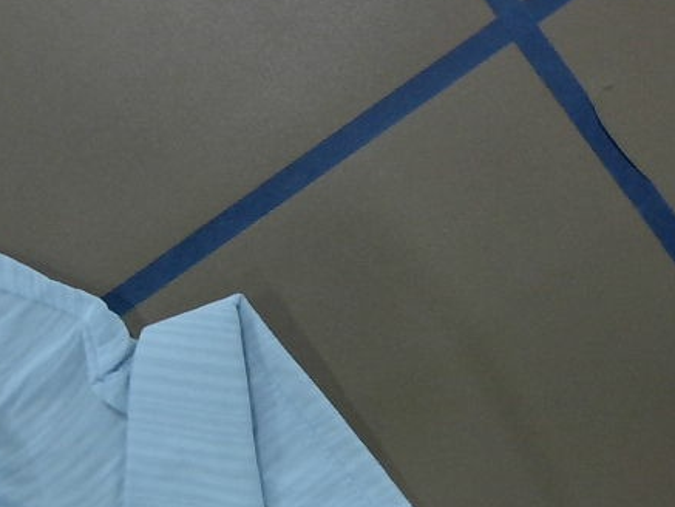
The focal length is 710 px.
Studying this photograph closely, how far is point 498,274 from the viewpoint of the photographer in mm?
253

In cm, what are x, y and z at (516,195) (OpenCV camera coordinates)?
(6.3, -2.0, 25.5)

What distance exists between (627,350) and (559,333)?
0.024 m

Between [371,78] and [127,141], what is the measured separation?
0.091m

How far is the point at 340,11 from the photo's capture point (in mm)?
264

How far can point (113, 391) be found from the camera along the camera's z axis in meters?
0.240

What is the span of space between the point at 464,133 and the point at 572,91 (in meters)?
0.040

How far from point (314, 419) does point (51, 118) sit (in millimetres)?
146

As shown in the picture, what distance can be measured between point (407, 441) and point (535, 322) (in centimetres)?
6.1

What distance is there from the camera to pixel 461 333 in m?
0.251

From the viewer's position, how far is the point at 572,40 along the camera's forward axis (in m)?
0.260

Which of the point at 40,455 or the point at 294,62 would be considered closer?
the point at 40,455

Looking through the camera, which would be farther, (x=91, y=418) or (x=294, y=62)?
(x=294, y=62)

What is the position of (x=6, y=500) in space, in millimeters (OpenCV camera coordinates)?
(-115, 85, 239)

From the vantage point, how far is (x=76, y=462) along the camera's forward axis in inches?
9.46

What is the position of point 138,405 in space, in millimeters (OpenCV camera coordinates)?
(-67, 51, 234)

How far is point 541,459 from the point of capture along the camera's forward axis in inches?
9.69

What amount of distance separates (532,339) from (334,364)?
6.9cm

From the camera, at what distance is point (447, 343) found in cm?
25.1

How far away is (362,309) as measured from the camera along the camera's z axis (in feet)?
0.829
